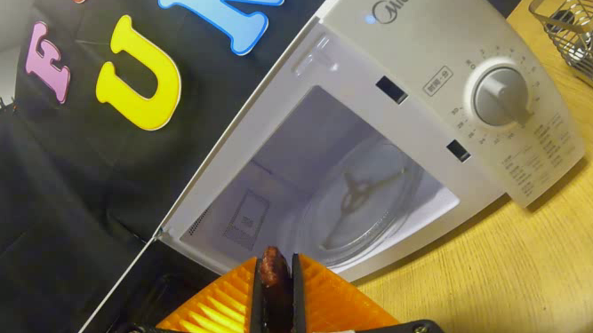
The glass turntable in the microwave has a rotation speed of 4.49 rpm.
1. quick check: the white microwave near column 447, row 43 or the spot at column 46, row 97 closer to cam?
white microwave near column 447, row 43
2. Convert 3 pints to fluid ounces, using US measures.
48 fluid ounces
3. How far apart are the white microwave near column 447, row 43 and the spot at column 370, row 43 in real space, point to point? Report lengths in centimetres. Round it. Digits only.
4
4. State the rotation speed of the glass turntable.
4.49 rpm
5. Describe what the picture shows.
An orange-fingered gripper holds a dark brown object in front of an open white microwave on a wooden surface, with colourful letters on a black backdrop and a wire basket nearby.
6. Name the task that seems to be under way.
Putting something in the microwave
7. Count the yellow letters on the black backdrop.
One
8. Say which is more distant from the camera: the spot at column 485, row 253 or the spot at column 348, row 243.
spot at column 348, row 243
